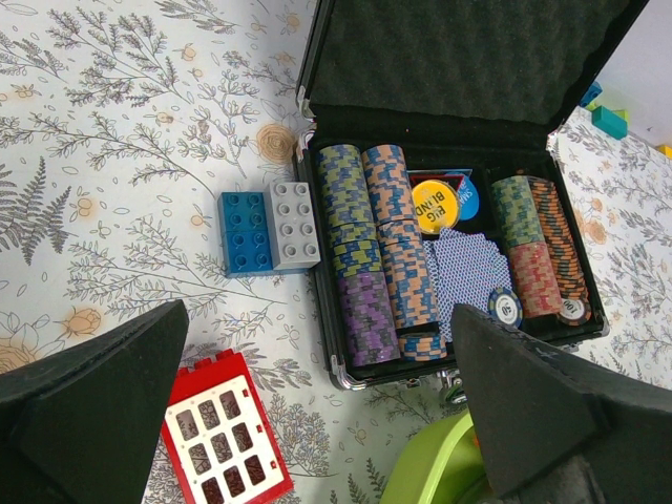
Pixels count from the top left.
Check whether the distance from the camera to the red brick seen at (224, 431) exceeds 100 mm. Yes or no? Yes
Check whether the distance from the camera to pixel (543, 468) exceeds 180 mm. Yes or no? No
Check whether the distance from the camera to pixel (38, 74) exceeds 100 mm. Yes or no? Yes
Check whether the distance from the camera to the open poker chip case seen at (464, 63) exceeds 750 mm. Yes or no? No
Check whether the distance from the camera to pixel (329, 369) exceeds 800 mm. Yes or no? No
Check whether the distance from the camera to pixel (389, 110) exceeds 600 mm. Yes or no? No
